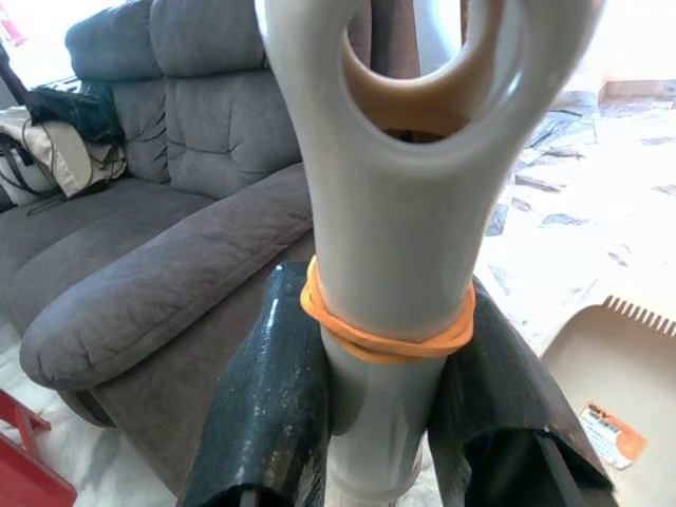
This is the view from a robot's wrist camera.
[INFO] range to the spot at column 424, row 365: 6.3 cm
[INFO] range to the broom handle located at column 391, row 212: 7.0 cm
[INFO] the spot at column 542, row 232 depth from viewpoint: 144.1 cm
